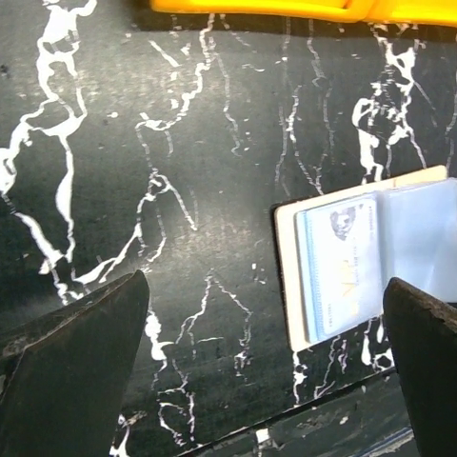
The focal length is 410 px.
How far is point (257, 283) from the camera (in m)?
0.265
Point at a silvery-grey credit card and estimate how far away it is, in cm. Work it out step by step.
Location: (336, 228)
Edges: (335, 202), (346, 330)
Size in pixels = sqrt((346 - 335)^2 + (330 - 202)^2) = 128 px
Physical size: about 9.3 cm
Distance = focal length * physical size / size in pixels = 410 * 9.3 / 128 = 29.8 cm
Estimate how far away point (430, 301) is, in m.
0.112
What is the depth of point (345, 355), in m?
0.315
